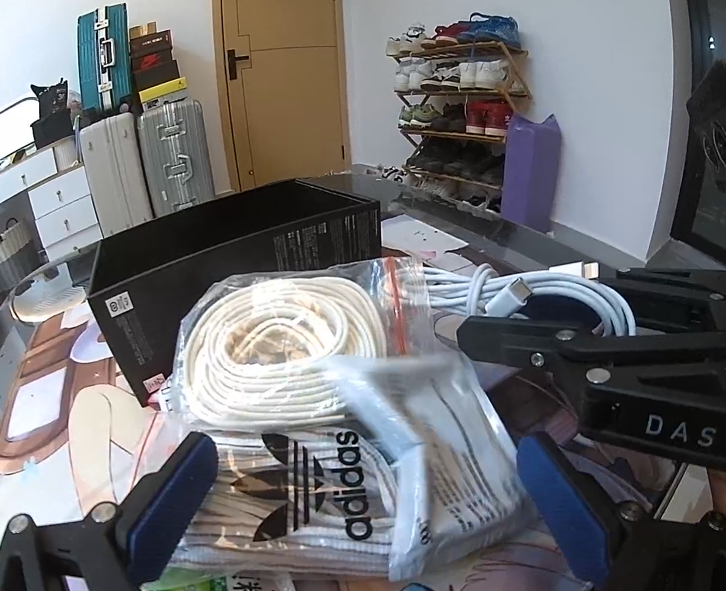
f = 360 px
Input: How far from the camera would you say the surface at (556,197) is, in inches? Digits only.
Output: 56.5
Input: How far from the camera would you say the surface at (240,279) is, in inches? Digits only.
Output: 5.6
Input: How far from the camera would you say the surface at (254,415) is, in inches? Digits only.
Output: 4.7
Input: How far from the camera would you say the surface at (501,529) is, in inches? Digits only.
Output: 3.8
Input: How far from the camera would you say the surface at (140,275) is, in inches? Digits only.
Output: 5.9
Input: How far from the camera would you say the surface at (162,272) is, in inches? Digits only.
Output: 6.2
